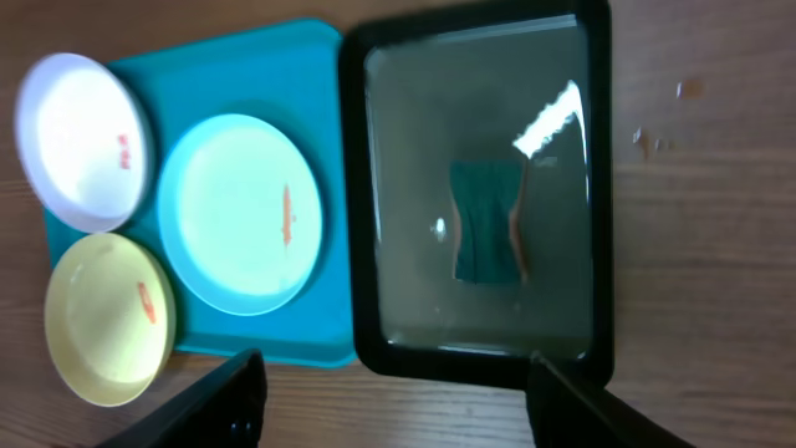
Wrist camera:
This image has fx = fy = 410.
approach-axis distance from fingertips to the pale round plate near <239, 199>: 29.1 centimeters
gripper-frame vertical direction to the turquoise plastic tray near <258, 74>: up
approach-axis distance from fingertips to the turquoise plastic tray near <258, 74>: 32.5 centimeters
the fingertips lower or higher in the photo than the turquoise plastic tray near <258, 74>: lower
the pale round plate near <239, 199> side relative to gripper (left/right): left
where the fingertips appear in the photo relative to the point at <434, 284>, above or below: below
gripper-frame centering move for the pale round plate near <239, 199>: 15.2 centimeters to the left, 7.1 centimeters down
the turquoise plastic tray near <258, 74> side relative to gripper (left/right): left
